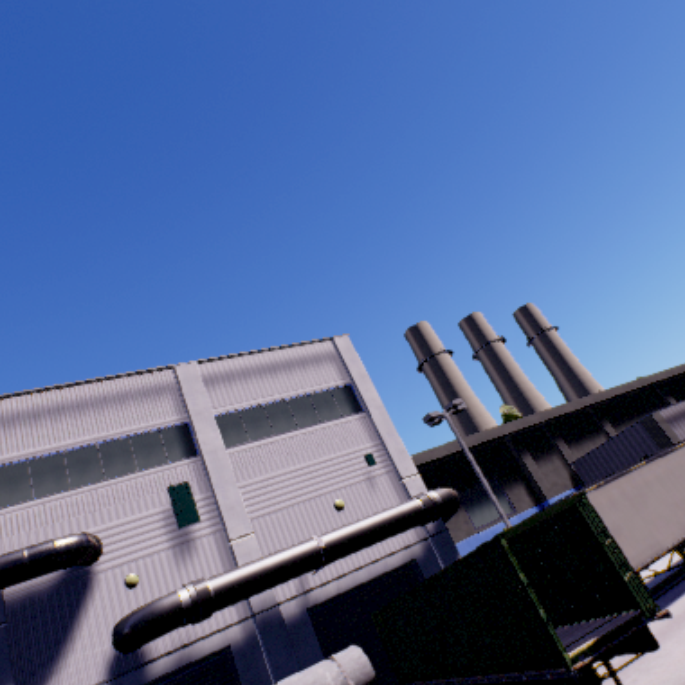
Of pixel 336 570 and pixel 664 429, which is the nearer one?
pixel 336 570

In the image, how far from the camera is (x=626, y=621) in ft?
34.3

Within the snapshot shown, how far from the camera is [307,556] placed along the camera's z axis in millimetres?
20973

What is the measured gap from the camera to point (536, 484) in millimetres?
42244

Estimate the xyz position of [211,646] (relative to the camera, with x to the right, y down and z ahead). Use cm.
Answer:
(-428, 969, 1971)

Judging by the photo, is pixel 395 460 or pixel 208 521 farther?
pixel 395 460

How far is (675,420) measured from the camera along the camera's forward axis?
39.5m

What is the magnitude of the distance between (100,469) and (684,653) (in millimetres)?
18224

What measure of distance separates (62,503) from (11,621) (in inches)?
141

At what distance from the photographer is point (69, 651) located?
714 inches

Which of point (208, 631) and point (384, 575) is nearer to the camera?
point (208, 631)

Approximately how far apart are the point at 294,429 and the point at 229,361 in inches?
165

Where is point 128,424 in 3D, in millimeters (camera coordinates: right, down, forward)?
(-8301, 3056, 22547)

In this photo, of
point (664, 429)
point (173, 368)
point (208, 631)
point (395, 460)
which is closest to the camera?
point (208, 631)

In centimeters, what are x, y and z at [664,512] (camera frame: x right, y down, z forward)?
(1128, 586, 2135)

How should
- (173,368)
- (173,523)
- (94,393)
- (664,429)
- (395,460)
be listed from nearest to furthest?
1. (173,523)
2. (94,393)
3. (173,368)
4. (395,460)
5. (664,429)

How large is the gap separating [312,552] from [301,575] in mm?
1595

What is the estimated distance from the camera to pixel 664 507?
70.5ft

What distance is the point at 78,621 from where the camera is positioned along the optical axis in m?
18.6

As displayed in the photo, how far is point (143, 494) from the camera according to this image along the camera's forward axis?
70.1 feet

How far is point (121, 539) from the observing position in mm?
20290

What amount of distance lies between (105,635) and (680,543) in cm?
1907

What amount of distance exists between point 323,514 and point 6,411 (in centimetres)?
1249
